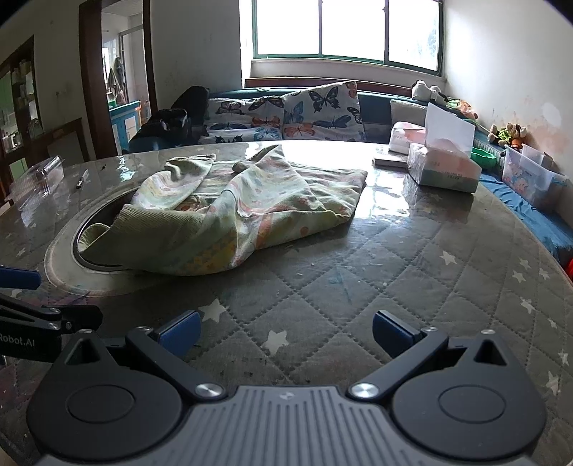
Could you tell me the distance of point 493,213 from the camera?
336 mm

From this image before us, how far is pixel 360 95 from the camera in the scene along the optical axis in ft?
5.576

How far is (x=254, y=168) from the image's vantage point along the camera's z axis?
35.6cm

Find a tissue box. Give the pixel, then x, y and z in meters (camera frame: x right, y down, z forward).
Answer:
[443, 167], at (0.258, -0.134, 0.368)

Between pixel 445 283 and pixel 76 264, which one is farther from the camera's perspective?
pixel 76 264

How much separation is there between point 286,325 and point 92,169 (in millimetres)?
681

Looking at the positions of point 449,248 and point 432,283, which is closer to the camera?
point 432,283

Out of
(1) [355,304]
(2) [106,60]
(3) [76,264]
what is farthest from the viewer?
(2) [106,60]

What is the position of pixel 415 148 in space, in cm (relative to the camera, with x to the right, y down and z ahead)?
(22.8, -17.6, 40.8)

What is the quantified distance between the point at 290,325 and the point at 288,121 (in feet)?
5.921

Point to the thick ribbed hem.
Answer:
(153, 229)

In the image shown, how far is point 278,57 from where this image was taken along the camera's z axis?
2.114m

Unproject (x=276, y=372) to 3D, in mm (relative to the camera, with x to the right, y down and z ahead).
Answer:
(-7, 83, 165)

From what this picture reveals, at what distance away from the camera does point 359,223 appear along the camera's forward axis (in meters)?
0.307

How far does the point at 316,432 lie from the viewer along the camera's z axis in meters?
0.043

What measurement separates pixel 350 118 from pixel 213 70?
45.04 inches

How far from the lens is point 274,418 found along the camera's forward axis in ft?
0.155

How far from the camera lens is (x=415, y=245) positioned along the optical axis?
27.3cm

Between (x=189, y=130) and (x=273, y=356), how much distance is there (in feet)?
5.791
